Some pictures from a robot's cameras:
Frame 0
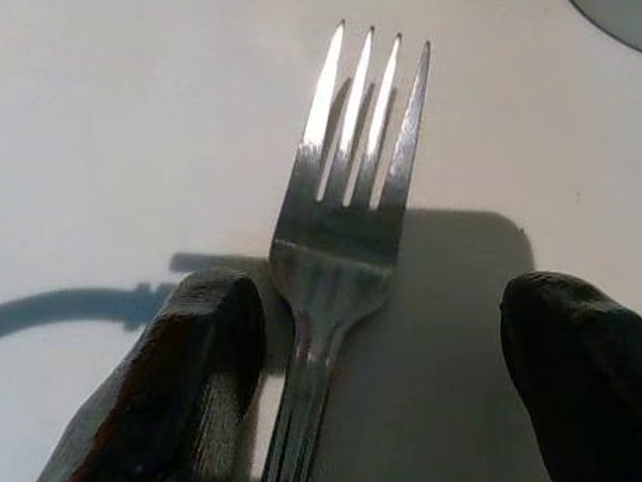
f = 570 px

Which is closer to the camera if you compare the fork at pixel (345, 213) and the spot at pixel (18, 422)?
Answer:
the spot at pixel (18, 422)
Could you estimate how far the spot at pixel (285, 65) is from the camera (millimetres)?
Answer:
146 mm
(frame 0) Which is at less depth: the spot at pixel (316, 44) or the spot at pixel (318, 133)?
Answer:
the spot at pixel (318, 133)
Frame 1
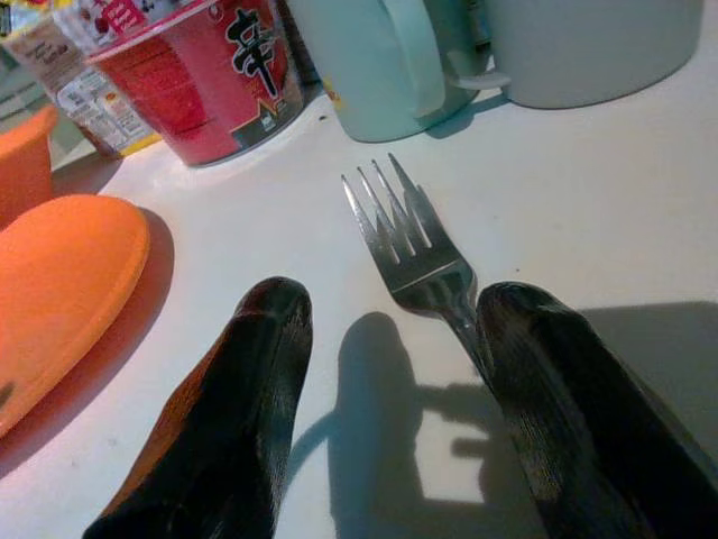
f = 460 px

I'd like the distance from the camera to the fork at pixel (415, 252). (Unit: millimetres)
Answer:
152 mm
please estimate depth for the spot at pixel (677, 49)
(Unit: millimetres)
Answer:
167 mm
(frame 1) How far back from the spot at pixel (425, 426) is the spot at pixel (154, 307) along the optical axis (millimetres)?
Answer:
87 mm
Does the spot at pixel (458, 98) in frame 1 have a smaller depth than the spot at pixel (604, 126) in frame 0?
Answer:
no
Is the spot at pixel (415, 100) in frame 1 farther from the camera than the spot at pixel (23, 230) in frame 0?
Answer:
yes
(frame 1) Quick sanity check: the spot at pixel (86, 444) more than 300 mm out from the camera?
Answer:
no
